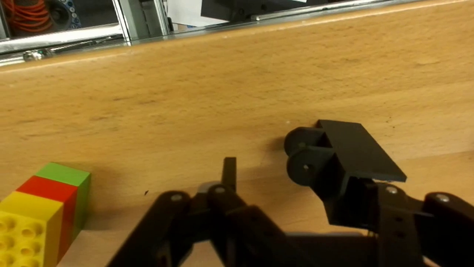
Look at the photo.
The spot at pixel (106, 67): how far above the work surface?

Approximately 0 millimeters

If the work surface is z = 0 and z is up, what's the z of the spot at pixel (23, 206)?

Approximately 49 millimeters

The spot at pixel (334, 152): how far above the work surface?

Approximately 53 millimeters

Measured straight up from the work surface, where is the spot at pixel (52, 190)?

Approximately 29 millimeters

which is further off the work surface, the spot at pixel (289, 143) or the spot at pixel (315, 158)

The spot at pixel (315, 158)

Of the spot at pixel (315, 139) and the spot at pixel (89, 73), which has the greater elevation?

The spot at pixel (315, 139)

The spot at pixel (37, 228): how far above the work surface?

Approximately 57 millimeters

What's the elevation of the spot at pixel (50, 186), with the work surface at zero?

Approximately 26 millimeters

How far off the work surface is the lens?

Approximately 191 millimeters

